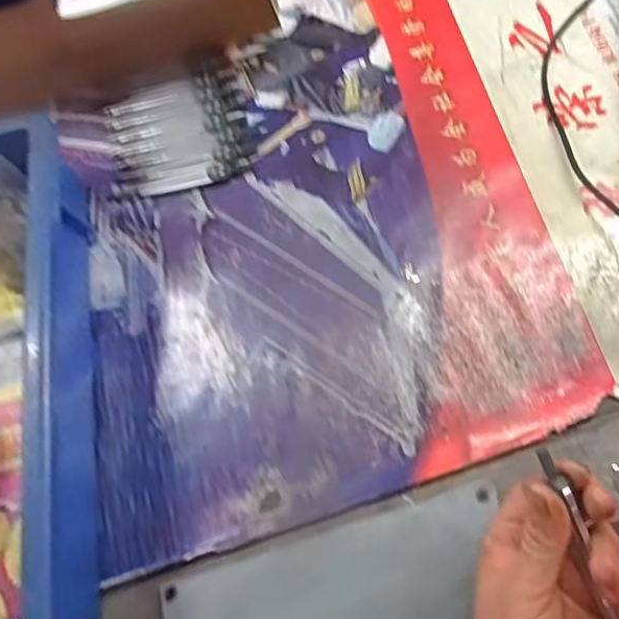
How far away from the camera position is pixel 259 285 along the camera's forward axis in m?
0.47

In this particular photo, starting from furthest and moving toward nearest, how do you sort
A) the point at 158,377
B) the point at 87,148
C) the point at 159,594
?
the point at 87,148
the point at 158,377
the point at 159,594

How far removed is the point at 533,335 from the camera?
1.336ft

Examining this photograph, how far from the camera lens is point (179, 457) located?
451mm

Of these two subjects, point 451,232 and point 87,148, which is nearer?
point 451,232

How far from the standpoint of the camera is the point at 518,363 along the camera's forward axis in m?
0.41

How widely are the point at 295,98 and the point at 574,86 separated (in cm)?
22.9

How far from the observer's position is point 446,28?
19.37 inches

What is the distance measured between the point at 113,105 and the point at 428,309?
322 mm

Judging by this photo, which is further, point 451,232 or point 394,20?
point 394,20

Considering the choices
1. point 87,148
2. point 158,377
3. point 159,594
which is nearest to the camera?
point 159,594

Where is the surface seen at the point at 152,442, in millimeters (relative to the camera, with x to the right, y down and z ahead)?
(-95, 81, 459)

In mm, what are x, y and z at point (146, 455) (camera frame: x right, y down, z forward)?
(-99, 89, 458)

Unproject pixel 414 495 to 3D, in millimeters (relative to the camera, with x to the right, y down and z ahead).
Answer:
(68, 111, 402)

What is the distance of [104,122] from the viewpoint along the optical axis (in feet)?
1.77

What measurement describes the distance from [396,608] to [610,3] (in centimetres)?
47.1

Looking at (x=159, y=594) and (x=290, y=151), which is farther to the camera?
(x=290, y=151)

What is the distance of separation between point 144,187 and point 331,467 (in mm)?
261

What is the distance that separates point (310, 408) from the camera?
436mm

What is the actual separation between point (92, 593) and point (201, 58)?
39.2 cm

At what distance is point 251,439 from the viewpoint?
0.44 meters

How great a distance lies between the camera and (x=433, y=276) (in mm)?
438

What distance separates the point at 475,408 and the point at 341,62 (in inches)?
11.90
